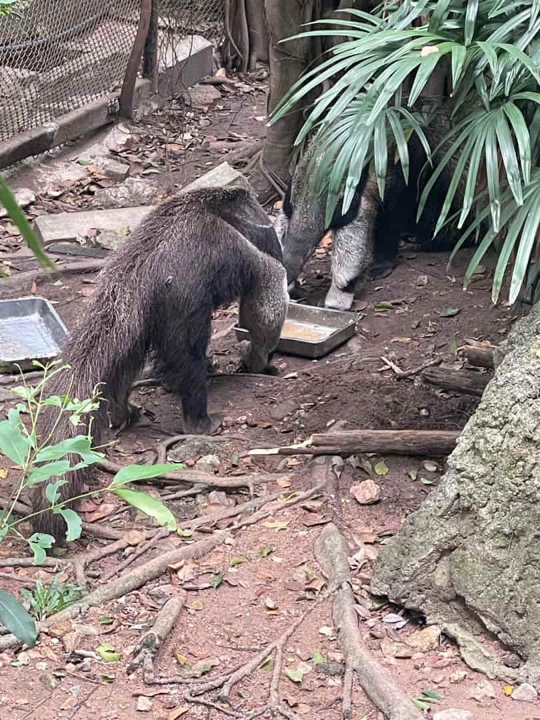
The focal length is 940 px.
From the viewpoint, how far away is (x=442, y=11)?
3.37 metres

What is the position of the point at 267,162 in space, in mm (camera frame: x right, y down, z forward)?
(-20, -1698, 8086)

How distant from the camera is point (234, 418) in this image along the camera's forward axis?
5277 mm

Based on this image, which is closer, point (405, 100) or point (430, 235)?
point (405, 100)

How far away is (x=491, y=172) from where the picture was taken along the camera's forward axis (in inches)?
130

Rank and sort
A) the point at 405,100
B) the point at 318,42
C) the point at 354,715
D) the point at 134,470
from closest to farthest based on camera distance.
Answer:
the point at 134,470 < the point at 354,715 < the point at 405,100 < the point at 318,42

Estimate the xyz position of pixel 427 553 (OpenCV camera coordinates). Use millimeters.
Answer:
(546, 671, 3271)

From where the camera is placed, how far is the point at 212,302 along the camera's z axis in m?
4.92

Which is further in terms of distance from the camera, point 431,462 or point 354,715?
point 431,462

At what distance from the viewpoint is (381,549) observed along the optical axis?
3.55 meters

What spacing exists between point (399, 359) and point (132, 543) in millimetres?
2353

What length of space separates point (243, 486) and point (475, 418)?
1.38 metres

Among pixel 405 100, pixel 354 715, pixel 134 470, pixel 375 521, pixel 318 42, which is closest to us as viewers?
pixel 134 470

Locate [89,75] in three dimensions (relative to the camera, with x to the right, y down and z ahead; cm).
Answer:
(-178, -281, 929)

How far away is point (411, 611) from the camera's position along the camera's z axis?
3.31 meters

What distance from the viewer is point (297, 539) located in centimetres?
381

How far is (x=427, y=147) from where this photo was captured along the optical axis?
3.66 m

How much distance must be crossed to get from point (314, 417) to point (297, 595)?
1.67 metres

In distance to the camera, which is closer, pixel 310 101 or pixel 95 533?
pixel 95 533

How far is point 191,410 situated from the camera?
498 cm

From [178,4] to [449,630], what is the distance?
9135 millimetres

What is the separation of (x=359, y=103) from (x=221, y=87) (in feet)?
25.0

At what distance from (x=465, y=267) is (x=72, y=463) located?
417 centimetres
